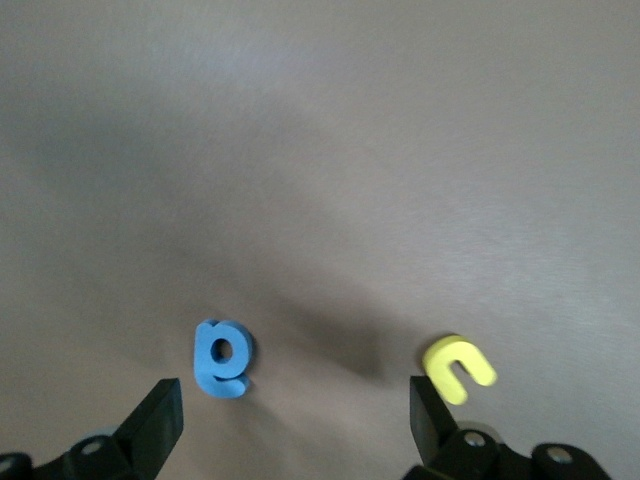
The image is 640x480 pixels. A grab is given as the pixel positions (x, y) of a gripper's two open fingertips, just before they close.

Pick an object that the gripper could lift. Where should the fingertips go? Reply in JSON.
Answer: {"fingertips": [[177, 352], [276, 358]]}

